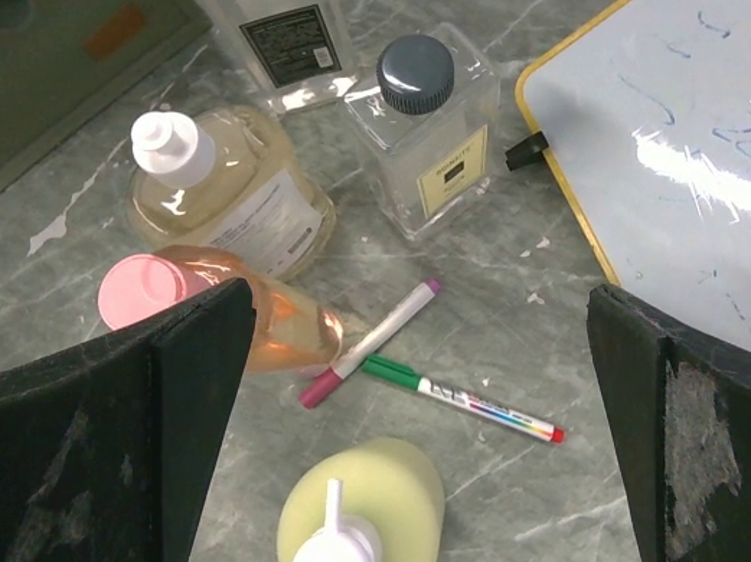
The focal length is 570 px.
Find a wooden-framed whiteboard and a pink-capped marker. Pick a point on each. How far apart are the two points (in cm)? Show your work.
Wooden-framed whiteboard: at (714, 116), depth: about 34.7 cm
Pink-capped marker: at (339, 371), depth: about 38.4 cm
Difference in the image plane: about 28.9 cm
Depth difference = 38.4 - 34.7 = 3.7 cm
Distance = sqrt(difference in the image plane^2 + depth difference^2) = sqrt(28.9^2 + 3.7^2) = 29.1 cm
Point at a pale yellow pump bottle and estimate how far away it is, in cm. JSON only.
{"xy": [381, 529], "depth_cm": 25.1}
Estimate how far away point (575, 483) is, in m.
0.367
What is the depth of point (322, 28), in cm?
36.5
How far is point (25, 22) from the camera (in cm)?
31.7
